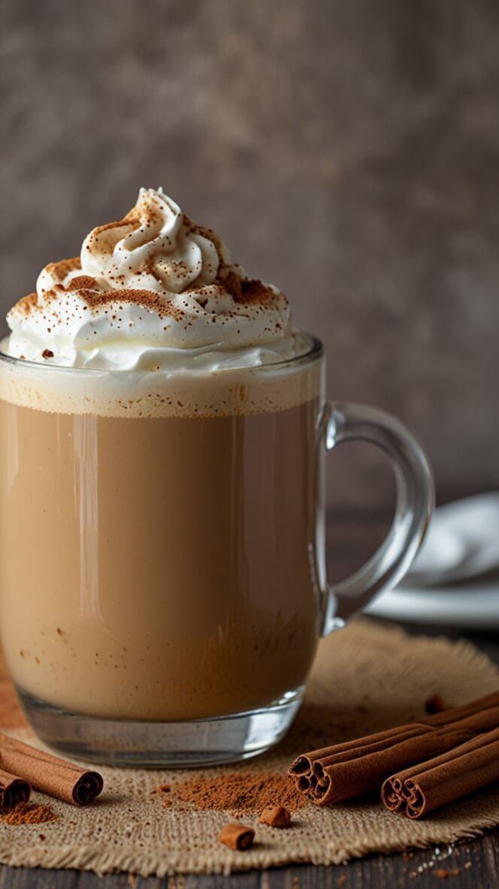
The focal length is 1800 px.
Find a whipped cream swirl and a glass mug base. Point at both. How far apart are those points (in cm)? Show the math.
Whipped cream swirl: pixel (151, 300), depth ≈ 41.8 cm
Glass mug base: pixel (164, 734), depth ≈ 43.7 cm
Difference in the image plane ≈ 10.4 cm
Depth difference = 43.7 − 41.8 = 1.9 cm
Distance = √(difference in the image plane² + depth difference²) = √(10.4² + 1.9²) = 10.6 cm
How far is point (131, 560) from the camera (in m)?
0.425
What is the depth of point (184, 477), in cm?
42.2
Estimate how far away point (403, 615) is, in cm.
55.5
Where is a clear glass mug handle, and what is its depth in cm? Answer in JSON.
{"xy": [406, 505], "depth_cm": 47.6}
